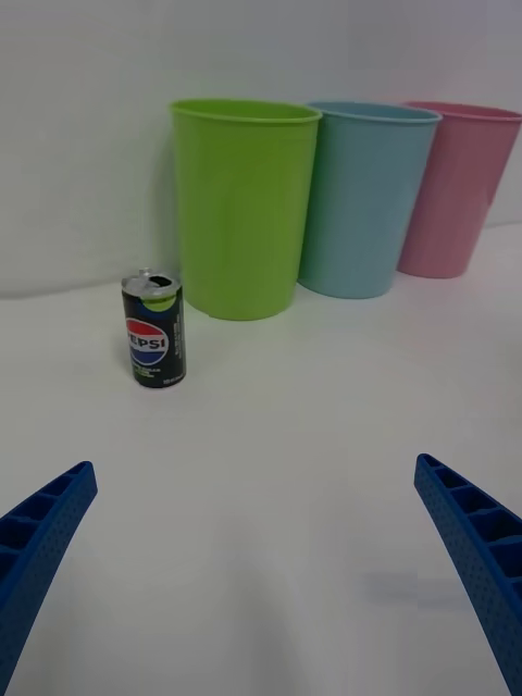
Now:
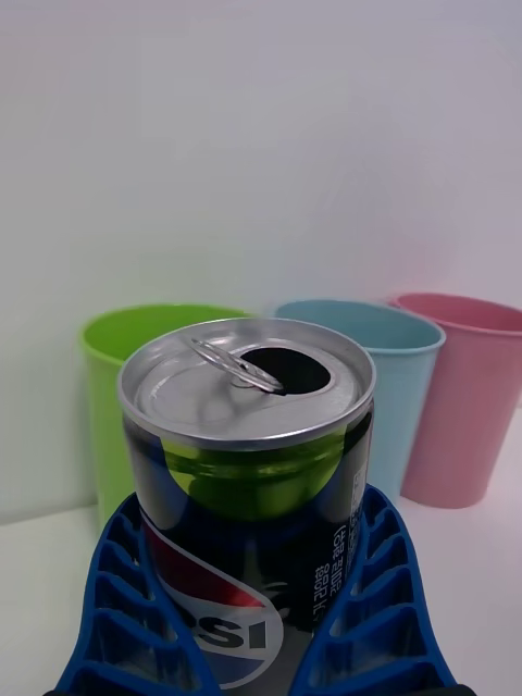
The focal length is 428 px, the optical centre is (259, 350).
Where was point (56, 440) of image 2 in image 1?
[139, 220]
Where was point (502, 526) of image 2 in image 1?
[477, 287]
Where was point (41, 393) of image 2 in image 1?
[127, 177]
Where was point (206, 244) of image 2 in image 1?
[249, 44]
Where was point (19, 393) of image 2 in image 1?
[111, 176]
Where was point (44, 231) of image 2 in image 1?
[124, 27]
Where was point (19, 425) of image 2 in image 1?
[112, 205]
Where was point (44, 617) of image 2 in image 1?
hidden
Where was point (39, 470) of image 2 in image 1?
[128, 245]
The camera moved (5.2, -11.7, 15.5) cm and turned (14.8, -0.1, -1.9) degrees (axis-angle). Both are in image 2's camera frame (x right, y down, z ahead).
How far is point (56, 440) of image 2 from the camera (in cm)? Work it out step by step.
In image 1: (139, 220)
Lens distortion: small
With the camera's turn undone = (139, 220) rotated by (-14.8, 0.1, 1.9) degrees = (147, 331)
Shift in y = 331 - 440 = -109 px
Pixels from centre = 331 - 350 = -19 px
Depth = (focal length * move down - pixels from centre * move ahead) / shift = (428 * (-11.7) - (-19) * 15.5) / (-109) = (-5007.6 - (-294.5)) / (-109) = -4713.1 / (-109) = 43.2 cm
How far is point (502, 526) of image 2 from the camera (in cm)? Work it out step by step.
In image 1: (477, 287)
Lens distortion: small
With the camera's turn undone = (477, 287) rotated by (-14.8, 0.1, 1.9) degrees = (478, 405)
Shift in y = 405 - 526 = -121 px
Pixels from centre = 405 - 350 = 55 px
Depth = (focal length * move down - pixels from centre * move ahead) / shift = (428 * (-11.7) - 55 * 15.5) / (-121) = (-5007.6 - 852.5) / (-121) = -5860.1 / (-121) = 48.4 cm
